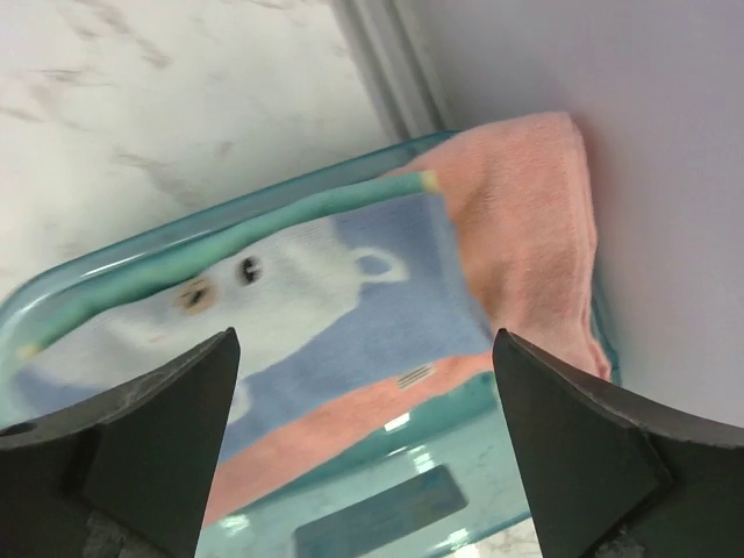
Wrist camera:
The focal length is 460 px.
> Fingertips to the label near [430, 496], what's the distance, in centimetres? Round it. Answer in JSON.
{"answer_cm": 27}
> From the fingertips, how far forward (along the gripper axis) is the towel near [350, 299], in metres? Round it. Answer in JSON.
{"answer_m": 0.07}
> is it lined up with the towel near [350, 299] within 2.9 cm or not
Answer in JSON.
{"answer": false}
